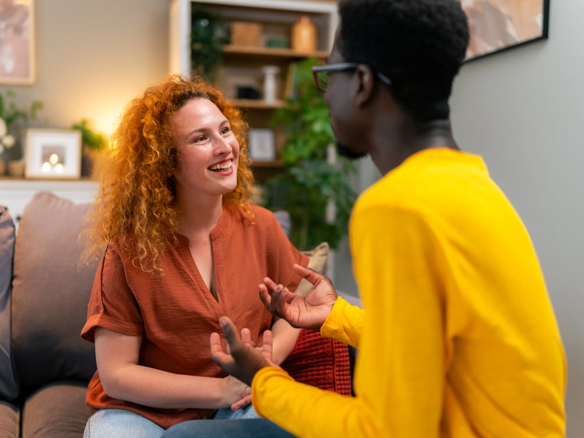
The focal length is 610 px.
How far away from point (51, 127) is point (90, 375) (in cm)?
278

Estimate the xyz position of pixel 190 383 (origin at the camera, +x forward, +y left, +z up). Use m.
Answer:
(1.31, 0.22, -0.35)

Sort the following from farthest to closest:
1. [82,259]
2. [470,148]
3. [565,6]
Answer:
[470,148]
[565,6]
[82,259]

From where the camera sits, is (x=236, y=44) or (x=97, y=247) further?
(x=236, y=44)

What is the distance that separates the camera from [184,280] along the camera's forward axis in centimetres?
140

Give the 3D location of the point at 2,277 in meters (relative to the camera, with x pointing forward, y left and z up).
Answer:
(1.73, 0.83, -0.17)

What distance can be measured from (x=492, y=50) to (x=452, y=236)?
2.15 meters

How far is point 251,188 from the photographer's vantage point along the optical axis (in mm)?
1724

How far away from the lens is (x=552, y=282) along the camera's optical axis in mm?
2265

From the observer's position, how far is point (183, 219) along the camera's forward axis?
4.91ft

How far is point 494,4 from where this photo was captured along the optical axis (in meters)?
2.56

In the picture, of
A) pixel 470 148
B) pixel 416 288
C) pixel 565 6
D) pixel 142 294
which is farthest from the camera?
pixel 470 148

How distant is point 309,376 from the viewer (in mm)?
1538

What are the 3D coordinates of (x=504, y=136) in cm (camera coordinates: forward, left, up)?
(257, -90, 35)

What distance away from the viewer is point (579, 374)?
2.12 metres

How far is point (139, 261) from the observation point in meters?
1.36

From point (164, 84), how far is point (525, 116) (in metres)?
1.54

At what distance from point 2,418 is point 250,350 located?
1.04 metres

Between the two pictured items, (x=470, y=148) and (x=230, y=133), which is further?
(x=470, y=148)

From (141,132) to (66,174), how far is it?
2512 millimetres

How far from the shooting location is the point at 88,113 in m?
4.14

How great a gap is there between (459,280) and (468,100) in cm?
234

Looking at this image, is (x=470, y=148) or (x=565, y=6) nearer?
(x=565, y=6)
